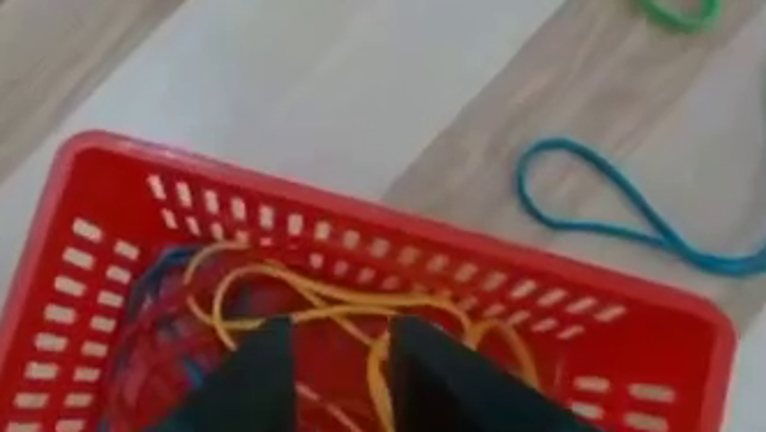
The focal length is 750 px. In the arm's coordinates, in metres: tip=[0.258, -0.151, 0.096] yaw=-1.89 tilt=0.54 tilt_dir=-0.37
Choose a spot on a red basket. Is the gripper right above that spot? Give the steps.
Red basket: pixel (628, 338)
Going straight down, the gripper lands at: (309, 357)
Offset right in the image ≈ 0.074 m
Offset up in the image ≈ 0.003 m
Image right, in the arm's axes = (cos(yaw), sin(yaw)) = (cos(-1.89), sin(-1.89)) = (-0.314, -0.949)
Image up, in the arm's axes = (-sin(yaw), cos(yaw)) = (0.949, -0.314)
Move = offset right × image right + offset up × image up = 0.074 × (-0.314, -0.949) + 0.003 × (0.949, -0.314) = (-0.020, -0.071) m
Target = tip + move = (0.258, -0.151) + (-0.020, -0.071) = (0.238, -0.222) m
Length of the move = √((-0.020)² + (-0.071)²) = 0.074 m
Lined up (within 0.02 m)? 0.074 ≥ 0.02, so no
